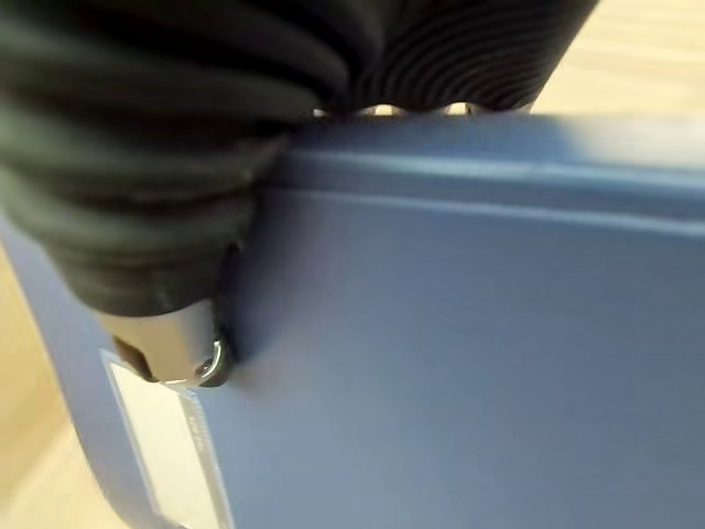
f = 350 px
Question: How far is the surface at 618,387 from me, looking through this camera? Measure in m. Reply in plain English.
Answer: I'd say 0.062 meters.

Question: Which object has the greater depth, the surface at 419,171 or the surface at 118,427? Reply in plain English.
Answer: The surface at 118,427 is more distant.

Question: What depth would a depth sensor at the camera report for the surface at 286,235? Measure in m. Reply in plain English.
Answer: The depth is 0.076 meters.

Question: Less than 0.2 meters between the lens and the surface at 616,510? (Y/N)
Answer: Y

